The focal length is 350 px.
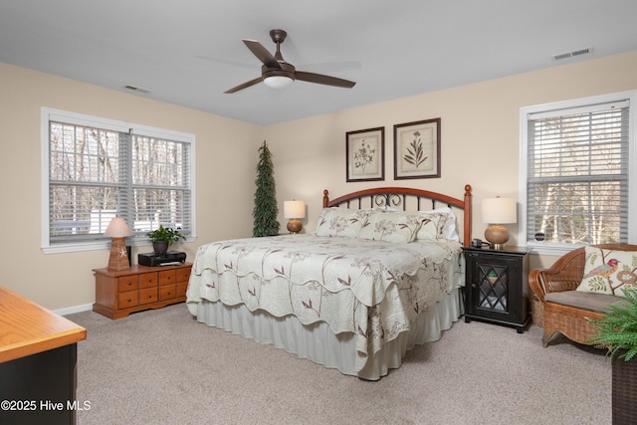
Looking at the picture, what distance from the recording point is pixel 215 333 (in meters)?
3.30

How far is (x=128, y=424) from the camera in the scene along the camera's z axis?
1.92 metres

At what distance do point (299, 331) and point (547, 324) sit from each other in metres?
2.04

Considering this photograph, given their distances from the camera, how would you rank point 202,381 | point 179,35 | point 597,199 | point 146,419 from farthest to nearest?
point 597,199, point 179,35, point 202,381, point 146,419

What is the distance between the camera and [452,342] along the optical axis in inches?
120

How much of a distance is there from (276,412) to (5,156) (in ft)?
11.9

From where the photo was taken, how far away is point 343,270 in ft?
8.09

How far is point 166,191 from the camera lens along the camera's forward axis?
16.1ft

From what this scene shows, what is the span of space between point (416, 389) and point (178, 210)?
402cm

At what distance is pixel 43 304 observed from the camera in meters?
3.74

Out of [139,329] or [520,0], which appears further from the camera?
[139,329]

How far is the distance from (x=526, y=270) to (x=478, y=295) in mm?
515

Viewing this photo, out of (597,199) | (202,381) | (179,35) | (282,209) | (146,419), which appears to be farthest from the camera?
(282,209)

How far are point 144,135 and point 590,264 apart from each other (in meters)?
5.06

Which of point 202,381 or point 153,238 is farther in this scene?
point 153,238

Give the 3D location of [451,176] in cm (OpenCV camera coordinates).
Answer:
(161, -44, 428)

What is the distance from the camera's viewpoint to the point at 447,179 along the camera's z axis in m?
4.31

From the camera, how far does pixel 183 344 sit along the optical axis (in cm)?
303

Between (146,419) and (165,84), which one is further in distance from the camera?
(165,84)

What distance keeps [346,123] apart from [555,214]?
286cm

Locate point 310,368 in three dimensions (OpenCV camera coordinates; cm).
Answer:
(-6, 115, 258)

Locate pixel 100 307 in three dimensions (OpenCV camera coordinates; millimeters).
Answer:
(-2447, 1059, 3949)

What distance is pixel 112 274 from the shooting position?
12.4 feet
